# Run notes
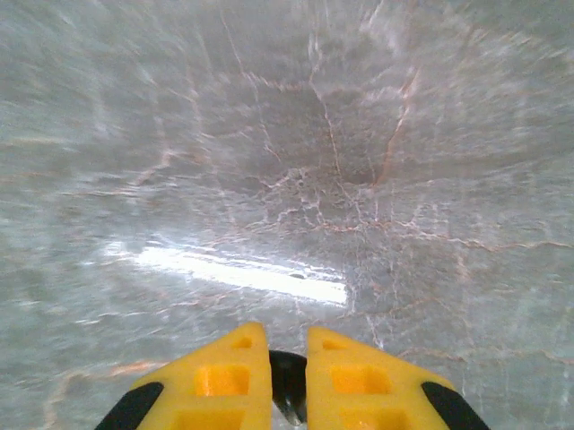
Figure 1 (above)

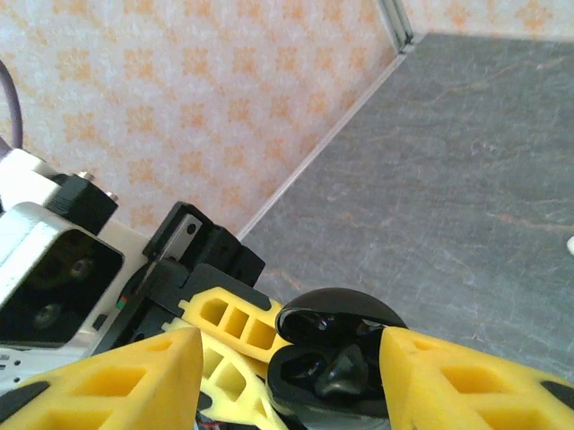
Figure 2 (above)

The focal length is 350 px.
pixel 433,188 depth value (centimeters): 54.7
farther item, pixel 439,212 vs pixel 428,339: pixel 439,212
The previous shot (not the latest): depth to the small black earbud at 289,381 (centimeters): 9.3
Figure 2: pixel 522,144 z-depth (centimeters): 50.3
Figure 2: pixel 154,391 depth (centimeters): 6.3
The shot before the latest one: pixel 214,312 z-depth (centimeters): 15.2
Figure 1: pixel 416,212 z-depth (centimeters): 13.1
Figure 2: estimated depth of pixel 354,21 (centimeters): 75.0
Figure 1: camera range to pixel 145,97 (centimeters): 12.2
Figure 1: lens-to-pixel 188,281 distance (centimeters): 14.7
